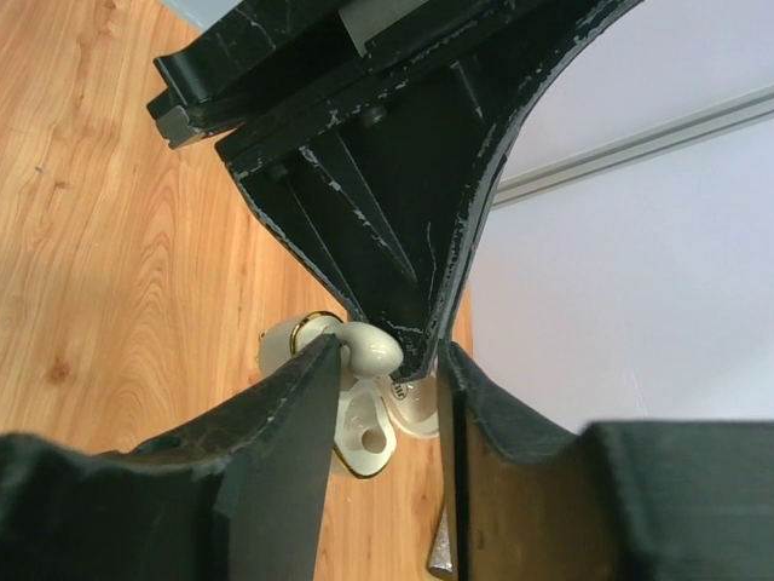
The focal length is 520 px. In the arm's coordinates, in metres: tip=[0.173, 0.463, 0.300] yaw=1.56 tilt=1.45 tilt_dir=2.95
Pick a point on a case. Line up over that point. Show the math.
Case: at (364, 442)
Where the gripper would land: (385, 350)
Error right in the picture ≈ 0.016 m (measured in the arm's xy plane; from this camera angle, the point appears left of the landing spot)
Error up in the picture ≈ -0.021 m
Picture right, in the arm's axes = (cos(yaw), sin(yaw)) = (cos(1.56), sin(1.56)) = (0.011, 1.000)
Picture up, in the arm's axes = (-sin(yaw), cos(yaw)) = (-1.000, 0.011)
Move = error right × picture right + error up × picture up = 0.016 × (0.011, 1.000) + (-0.021) × (-1.000, 0.011) = (0.021, 0.016) m
New position = tip + move = (0.173, 0.463) + (0.021, 0.016) = (0.194, 0.479) m
Distance to move = √(0.021² + 0.016²) = 0.026 m
Already lined up (within 0.02 m)? 0.026 ≥ 0.02, so no
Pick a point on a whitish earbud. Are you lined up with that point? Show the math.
Whitish earbud: at (374, 351)
Where the gripper would land: (385, 350)
Error right in the picture ≈ -0.009 m
Error up in the picture ≈ -0.003 m
Picture right, in the arm's axes = (cos(yaw), sin(yaw)) = (cos(1.56), sin(1.56)) = (0.011, 1.000)
Picture up, in the arm's axes = (-sin(yaw), cos(yaw)) = (-1.000, 0.011)
Move = error right × picture right + error up × picture up = -0.009 × (0.011, 1.000) + (-0.003) × (-1.000, 0.011) = (0.003, -0.009) m
New position = tip + move = (0.173, 0.463) + (0.003, -0.009) = (0.176, 0.454) m
Distance to move = √(0.003² + (-0.009)²) = 0.009 m
Lined up (within 0.02 m)? 0.009 < 0.02, so yes
